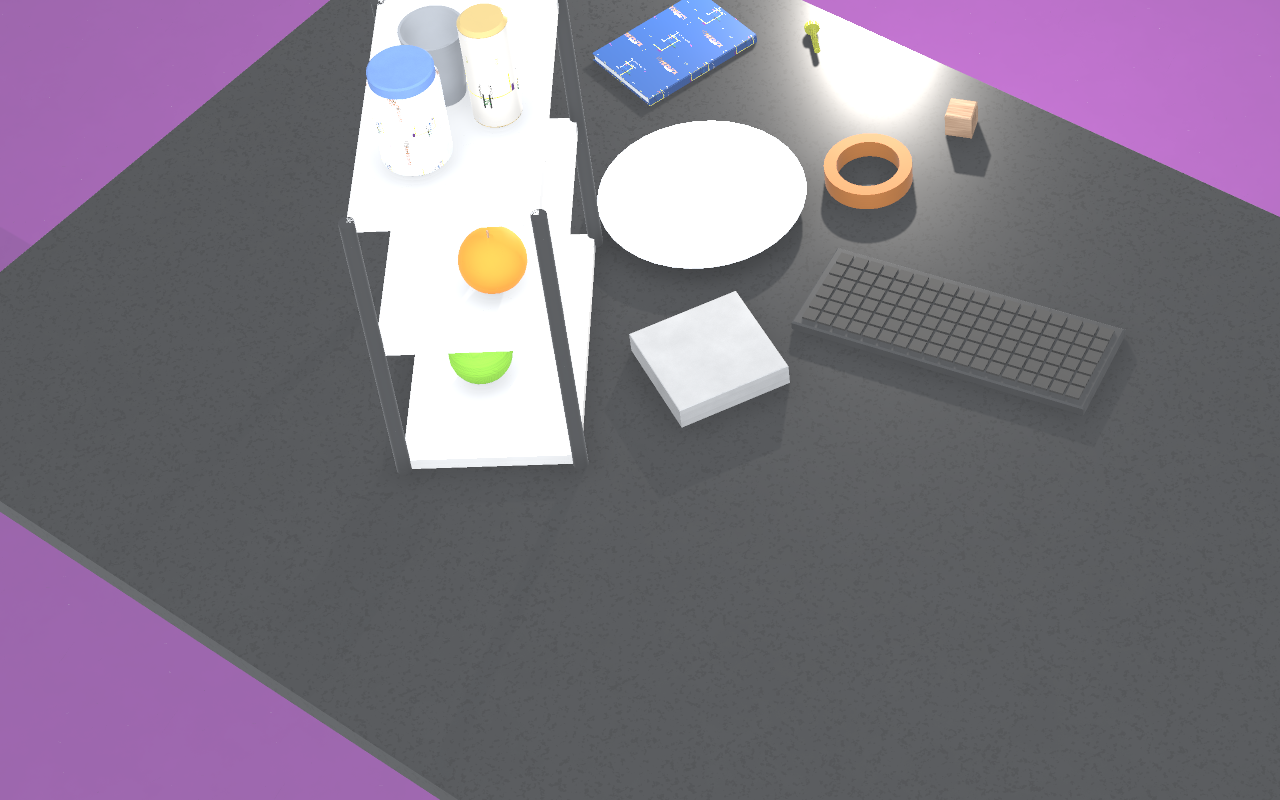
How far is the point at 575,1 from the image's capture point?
13.069 ft

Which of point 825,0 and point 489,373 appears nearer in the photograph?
point 489,373

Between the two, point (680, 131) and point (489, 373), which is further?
point (680, 131)

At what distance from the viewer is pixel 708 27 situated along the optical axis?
153.80 inches

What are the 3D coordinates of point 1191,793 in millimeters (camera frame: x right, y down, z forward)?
(553, 395, 3090)

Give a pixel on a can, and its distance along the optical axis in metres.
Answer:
(489, 65), 3.187 metres

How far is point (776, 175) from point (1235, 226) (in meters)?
0.55

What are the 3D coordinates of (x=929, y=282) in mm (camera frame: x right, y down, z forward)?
(335, -136, 3568)

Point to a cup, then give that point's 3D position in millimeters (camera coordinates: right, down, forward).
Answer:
(440, 44), at (-213, -380, 3289)

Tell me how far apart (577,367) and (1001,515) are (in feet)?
1.73

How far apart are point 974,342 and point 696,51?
0.61 metres

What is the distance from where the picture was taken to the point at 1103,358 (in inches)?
136.56

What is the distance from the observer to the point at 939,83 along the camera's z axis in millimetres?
3815

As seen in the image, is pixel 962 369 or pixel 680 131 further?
pixel 680 131

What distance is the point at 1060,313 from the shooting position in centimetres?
352.0

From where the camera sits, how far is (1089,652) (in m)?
3.22

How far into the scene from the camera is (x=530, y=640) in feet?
10.82

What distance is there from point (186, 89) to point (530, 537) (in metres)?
1.73

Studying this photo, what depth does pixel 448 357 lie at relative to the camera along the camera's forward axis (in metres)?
3.57
